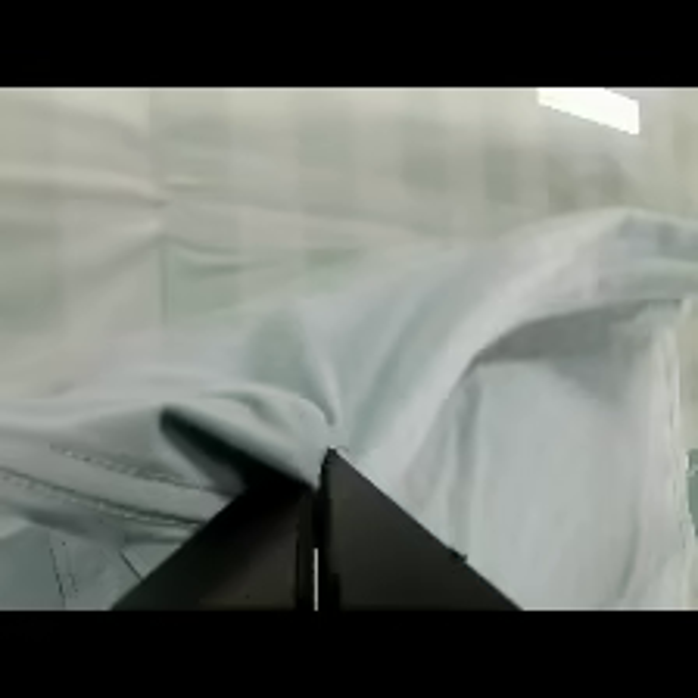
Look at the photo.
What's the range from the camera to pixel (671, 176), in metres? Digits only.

0.654

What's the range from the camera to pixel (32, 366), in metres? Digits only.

0.258

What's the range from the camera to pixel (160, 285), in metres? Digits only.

0.294

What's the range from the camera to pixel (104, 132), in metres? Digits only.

0.282

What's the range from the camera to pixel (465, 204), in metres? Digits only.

0.439

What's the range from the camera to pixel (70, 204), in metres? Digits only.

0.271

